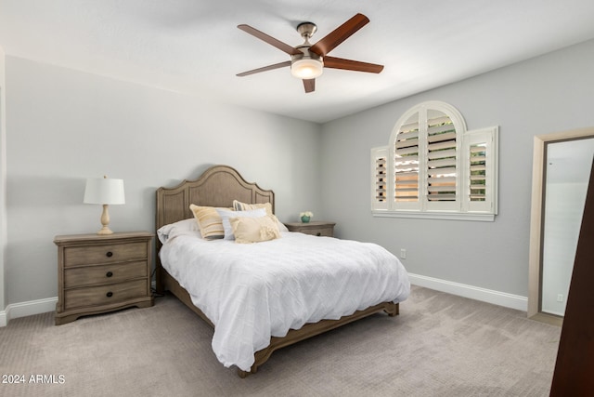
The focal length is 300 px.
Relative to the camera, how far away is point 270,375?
6.61ft

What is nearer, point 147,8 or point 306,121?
point 147,8

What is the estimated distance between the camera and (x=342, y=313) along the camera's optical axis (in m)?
2.45

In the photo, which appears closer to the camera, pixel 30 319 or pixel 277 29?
pixel 277 29

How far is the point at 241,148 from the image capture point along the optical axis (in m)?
4.59

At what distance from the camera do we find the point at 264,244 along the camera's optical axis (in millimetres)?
3145

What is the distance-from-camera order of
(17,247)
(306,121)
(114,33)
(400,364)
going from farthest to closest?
(306,121) > (17,247) > (114,33) > (400,364)

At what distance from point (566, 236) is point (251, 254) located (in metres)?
2.91

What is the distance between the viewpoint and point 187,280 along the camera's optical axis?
108 inches

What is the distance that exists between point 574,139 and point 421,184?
1.54 meters

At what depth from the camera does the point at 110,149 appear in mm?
3535

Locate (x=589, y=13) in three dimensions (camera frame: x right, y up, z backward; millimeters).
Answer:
(2233, 1409, -2320)

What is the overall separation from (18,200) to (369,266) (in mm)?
3499

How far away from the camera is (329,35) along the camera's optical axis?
2111mm

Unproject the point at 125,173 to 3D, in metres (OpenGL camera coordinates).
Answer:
(-2.04, 0.30, -3.63)

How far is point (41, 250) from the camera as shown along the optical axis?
3.15 m

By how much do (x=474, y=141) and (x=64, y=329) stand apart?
4529 mm

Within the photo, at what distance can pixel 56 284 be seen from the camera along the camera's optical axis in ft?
10.6

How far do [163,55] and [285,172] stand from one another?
2.59 metres

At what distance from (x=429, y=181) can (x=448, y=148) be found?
0.47 meters

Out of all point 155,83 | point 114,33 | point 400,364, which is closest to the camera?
point 400,364

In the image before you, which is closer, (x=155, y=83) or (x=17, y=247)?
(x=17, y=247)

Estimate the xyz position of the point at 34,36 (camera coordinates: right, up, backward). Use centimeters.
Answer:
(-228, 140, -264)
